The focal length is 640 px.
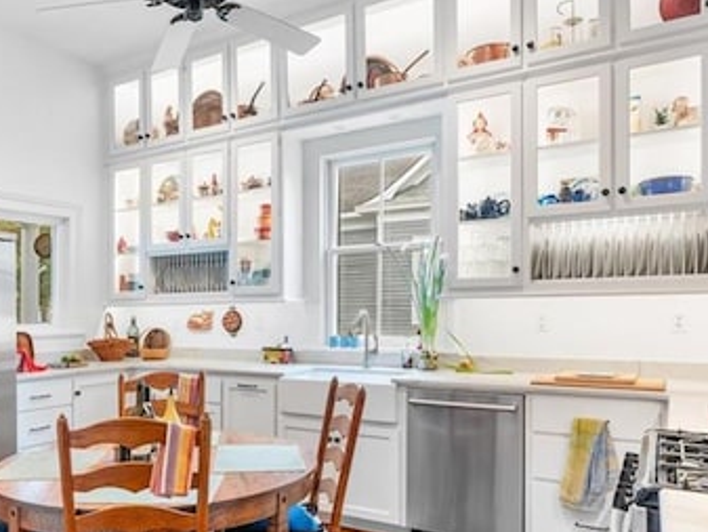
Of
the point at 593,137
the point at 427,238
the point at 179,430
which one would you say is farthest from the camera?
the point at 427,238

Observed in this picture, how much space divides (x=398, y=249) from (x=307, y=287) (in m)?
0.70

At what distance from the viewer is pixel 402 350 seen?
4295 millimetres

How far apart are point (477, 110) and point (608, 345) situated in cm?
150

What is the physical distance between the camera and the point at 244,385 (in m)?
4.02

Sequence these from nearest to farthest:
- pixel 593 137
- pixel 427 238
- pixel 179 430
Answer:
pixel 179 430, pixel 593 137, pixel 427 238

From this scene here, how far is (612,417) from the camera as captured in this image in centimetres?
322

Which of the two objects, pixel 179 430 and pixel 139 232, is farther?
pixel 139 232

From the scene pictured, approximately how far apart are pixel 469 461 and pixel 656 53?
2218 mm

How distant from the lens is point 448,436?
3.52m

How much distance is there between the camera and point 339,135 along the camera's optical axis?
15.2ft

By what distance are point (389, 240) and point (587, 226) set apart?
4.23ft

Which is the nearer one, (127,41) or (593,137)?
(593,137)

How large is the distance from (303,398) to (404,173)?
1715mm

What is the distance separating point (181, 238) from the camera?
4.70 meters

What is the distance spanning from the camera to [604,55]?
360 cm

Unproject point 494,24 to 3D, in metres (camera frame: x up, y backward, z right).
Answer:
(1.37, -3.98, 0.76)

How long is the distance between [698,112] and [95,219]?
4.07 meters

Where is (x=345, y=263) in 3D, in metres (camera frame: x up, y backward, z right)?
(0.01, -4.66, -0.09)

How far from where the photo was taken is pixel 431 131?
14.3 ft

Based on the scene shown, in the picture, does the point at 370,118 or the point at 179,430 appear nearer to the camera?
the point at 179,430

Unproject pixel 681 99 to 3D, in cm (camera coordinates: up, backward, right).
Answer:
(79, -353, 155)

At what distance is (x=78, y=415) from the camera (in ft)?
13.3
